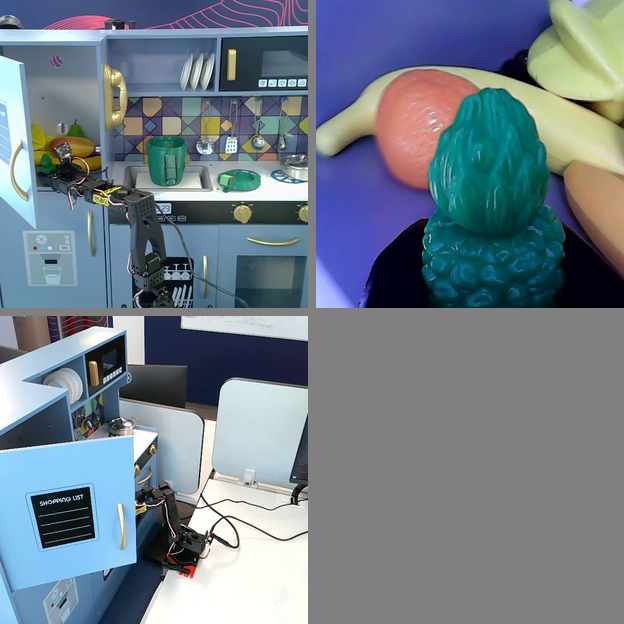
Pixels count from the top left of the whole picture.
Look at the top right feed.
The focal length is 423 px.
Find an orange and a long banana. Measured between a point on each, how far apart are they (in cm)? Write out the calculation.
Orange: at (421, 125), depth ≈ 15.9 cm
Long banana: at (572, 127), depth ≈ 18.9 cm
Gap in the image plane ≈ 6.2 cm
Depth gap = 18.9 - 15.9 = 3.0 cm
Straight-line distance = sqrt(gap in the image plane^2 + depth gap^2) = sqrt(6.2^2 + 3.0^2) = 6.9 cm
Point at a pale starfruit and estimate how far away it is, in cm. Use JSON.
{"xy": [597, 54], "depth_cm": 18.9}
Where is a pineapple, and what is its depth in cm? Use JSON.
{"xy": [492, 218], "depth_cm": 8.9}
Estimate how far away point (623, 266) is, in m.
0.138
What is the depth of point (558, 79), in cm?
20.7
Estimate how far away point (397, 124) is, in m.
0.161
